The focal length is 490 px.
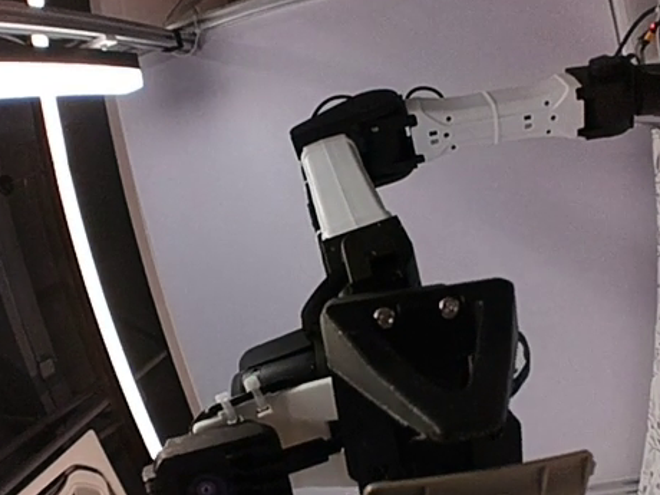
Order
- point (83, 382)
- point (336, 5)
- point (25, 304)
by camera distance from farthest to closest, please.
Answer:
point (83, 382) → point (25, 304) → point (336, 5)

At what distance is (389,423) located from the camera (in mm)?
167

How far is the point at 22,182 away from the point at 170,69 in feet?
6.230

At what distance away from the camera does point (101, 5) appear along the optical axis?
6.342ft

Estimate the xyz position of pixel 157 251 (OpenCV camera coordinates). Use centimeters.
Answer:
(-35.7, 0.6, 97.1)

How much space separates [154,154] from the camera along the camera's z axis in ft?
3.000

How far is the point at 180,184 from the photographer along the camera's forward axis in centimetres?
91.5

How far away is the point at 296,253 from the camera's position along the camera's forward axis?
88.4 cm

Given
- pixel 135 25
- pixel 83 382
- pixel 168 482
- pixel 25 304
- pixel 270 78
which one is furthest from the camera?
pixel 83 382

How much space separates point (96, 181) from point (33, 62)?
1.889 meters

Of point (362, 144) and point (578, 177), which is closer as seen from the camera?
point (362, 144)

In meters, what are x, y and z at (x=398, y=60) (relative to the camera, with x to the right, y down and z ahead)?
(0.107, -0.302, 0.748)

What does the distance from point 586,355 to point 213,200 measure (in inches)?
29.21

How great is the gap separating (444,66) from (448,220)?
25.1 centimetres

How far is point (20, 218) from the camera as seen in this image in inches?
87.66

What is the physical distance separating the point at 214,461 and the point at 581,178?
724 millimetres

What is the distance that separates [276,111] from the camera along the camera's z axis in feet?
2.708

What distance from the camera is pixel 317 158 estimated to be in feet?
1.516

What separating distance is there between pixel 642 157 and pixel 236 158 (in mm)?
697

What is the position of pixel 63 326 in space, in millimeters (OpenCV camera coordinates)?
(-1424, 402, 2332)

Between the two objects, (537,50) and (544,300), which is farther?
(544,300)

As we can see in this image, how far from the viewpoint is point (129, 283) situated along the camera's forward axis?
2.275m

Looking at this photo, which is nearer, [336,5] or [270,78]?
[336,5]
